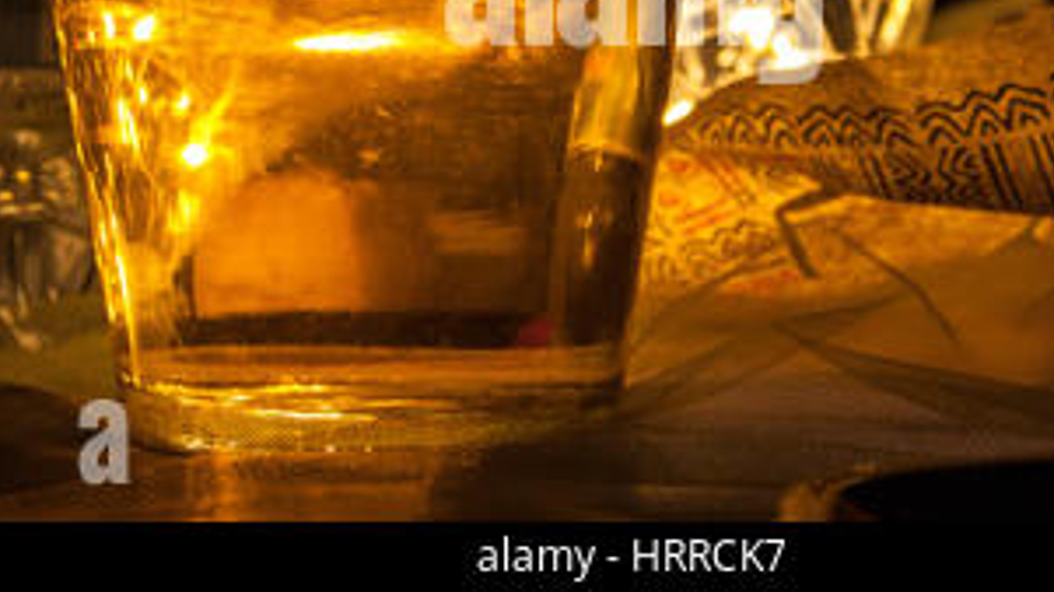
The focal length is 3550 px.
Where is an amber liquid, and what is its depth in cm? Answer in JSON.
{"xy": [344, 176], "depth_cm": 65.1}
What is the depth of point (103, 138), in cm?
66.5
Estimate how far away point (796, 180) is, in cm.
74.3
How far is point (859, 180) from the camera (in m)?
0.726
